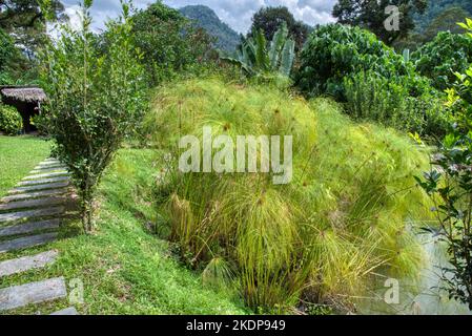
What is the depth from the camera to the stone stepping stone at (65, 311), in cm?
246.5
